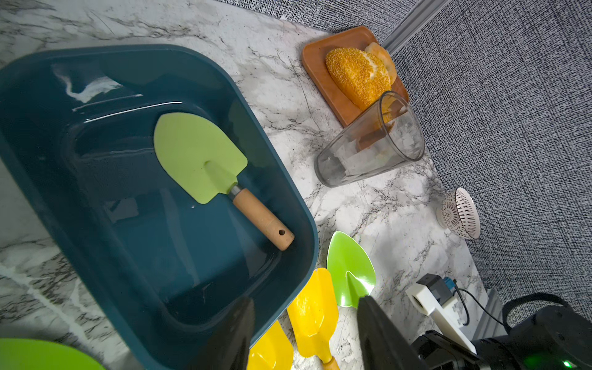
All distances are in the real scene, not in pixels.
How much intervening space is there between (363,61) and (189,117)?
0.32 m

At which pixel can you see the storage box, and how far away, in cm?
[127, 240], 17.9 cm

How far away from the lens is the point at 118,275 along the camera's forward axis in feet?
0.51

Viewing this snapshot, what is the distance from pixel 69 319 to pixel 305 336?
0.683 feet

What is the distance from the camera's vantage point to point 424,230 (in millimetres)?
451

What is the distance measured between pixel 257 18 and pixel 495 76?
53.0 cm

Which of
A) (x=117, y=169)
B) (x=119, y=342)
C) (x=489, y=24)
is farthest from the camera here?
(x=489, y=24)

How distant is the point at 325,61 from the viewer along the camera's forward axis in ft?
1.32

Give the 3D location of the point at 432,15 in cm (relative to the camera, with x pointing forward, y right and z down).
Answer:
(52.7, 33.1, -41.1)

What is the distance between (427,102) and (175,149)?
0.63 meters

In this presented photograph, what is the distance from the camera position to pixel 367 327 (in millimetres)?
80

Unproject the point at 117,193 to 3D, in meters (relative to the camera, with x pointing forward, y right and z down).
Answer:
(0.183, -0.164, 0.005)

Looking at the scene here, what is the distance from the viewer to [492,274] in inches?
22.21

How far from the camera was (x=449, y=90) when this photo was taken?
539 mm

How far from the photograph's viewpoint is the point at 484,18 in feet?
1.52

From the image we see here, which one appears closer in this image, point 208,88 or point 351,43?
point 208,88

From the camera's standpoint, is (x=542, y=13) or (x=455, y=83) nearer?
(x=542, y=13)

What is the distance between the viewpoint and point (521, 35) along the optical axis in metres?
0.43
